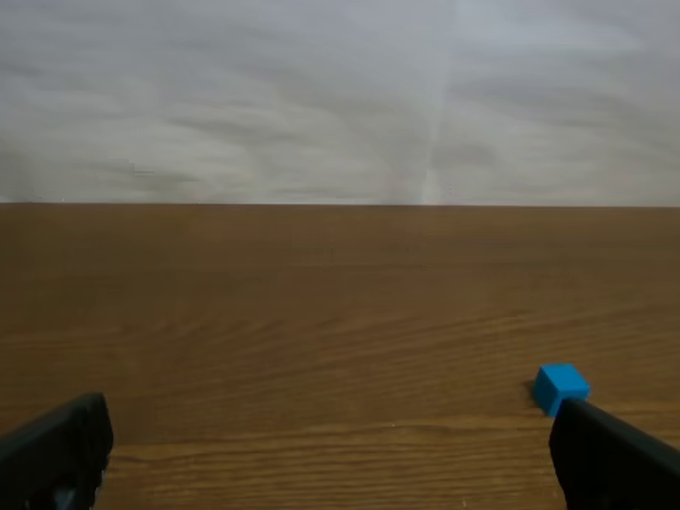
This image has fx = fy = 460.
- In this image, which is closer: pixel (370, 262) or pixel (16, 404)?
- Pixel (16, 404)
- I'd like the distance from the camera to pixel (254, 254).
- 521 millimetres
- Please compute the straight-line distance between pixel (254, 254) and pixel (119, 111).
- 250 millimetres
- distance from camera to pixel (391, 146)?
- 640 millimetres
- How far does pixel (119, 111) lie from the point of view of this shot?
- 555 millimetres
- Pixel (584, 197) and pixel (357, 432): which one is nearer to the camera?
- Pixel (357, 432)
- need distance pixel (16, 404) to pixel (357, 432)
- 238 millimetres
